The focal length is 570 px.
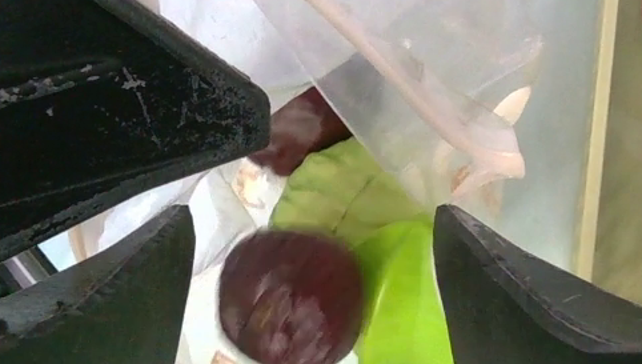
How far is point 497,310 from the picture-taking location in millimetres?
100

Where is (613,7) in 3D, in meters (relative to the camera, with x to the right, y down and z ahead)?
(0.133, -0.079, 0.256)

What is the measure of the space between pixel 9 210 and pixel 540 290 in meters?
0.08

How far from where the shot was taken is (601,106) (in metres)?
0.25

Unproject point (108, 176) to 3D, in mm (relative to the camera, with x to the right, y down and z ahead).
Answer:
(-35, -1, 95)

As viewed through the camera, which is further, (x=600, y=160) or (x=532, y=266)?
(x=600, y=160)

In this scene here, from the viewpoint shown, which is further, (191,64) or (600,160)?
(600,160)

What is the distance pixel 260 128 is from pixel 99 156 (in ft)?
0.10

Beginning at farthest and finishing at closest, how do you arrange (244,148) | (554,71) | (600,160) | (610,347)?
(554,71)
(600,160)
(244,148)
(610,347)

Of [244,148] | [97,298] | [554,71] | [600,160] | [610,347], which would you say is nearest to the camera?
[610,347]

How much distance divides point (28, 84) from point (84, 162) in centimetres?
1.5

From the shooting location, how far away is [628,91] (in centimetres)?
32.4

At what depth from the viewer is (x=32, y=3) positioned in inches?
3.14

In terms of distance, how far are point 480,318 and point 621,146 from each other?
0.832 feet

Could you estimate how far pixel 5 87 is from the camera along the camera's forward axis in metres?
0.08

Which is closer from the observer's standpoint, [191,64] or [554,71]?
[191,64]

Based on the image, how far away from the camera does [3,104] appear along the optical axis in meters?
0.08

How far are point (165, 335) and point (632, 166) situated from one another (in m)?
0.28

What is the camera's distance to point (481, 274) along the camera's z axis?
4.25 inches

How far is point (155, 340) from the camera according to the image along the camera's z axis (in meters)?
0.11

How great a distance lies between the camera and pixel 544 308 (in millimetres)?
83

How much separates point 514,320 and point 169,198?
1.024 ft

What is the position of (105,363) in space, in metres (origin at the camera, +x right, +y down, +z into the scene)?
(-0.033, 0.028, 0.088)
